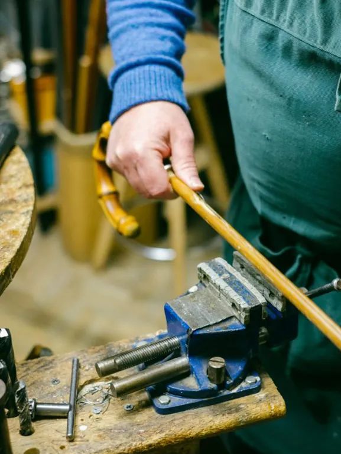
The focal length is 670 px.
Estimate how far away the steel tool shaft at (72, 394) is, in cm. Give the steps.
Opposite edges: (76, 357), (69, 442)
True size parallel to the image plane ≈ 11.3 cm
Size in the image = sqrt((76 - 69)^2 + (442 - 357)^2) = 85 px
Distance = focal length * true size / size in the image = 670 * 11.3 / 85 = 89.1 cm
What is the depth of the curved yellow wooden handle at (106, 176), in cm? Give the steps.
Opposite edges: (103, 124), (135, 237)
True size parallel to the image plane ≈ 20.1 cm
Size in the image = sqrt((135 - 103)^2 + (237 - 124)^2) = 117 px
Distance = focal length * true size / size in the image = 670 * 20.1 / 117 = 115.1 cm
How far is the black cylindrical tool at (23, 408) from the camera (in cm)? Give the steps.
Opposite edges: (19, 380), (27, 436)
True size parallel to the image plane ≈ 7.1 cm
Size in the image = sqrt((27 - 19)^2 + (436 - 380)^2) = 57 px
Distance = focal length * true size / size in the image = 670 * 7.1 / 57 = 83.5 cm
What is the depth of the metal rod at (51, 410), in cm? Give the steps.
Opposite edges: (29, 409), (69, 409)
True size parallel to the image plane ≈ 5.2 cm
Size in the image = 69 - 29 = 40 px
Distance = focal length * true size / size in the image = 670 * 5.2 / 40 = 87.1 cm
